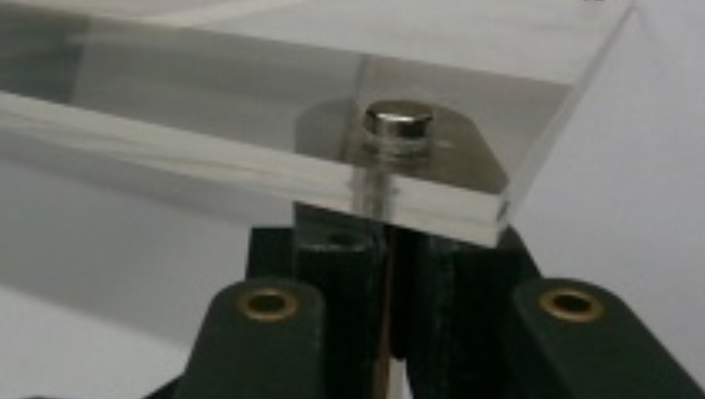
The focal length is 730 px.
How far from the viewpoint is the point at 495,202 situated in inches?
3.12

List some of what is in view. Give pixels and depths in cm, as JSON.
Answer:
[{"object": "matching post", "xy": [397, 125], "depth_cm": 8.9}]

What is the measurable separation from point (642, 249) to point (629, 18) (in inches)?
4.39

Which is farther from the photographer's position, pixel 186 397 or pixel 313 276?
pixel 313 276

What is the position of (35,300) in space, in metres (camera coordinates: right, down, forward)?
(-0.090, 0.028, 0.204)

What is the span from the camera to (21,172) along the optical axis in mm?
243

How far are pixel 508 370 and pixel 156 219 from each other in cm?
16.2

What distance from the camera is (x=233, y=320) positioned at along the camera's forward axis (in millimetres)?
70

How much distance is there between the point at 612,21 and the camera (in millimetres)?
268

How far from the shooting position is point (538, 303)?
0.074 m

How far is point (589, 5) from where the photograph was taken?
28.0 centimetres

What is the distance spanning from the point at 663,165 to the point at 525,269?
0.154 meters

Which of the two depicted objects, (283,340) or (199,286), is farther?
(199,286)

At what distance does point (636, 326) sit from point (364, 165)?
33mm

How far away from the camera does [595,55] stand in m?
0.248

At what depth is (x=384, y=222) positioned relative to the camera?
3.38 inches

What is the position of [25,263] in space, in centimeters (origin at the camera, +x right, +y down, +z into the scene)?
(-9.8, 1.9, 21.4)

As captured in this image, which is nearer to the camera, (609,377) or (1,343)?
(609,377)
